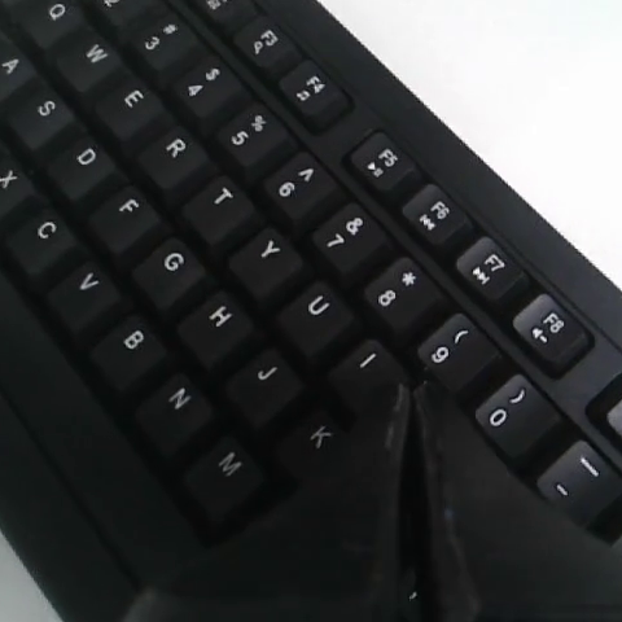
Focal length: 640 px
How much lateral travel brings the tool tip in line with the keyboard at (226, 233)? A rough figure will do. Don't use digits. left: two inches
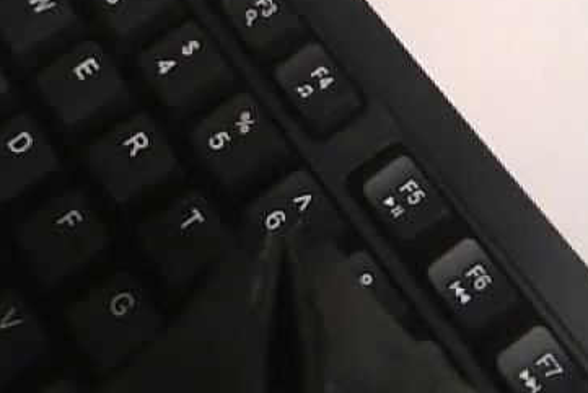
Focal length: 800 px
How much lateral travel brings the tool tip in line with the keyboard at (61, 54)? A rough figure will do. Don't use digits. left: two inches
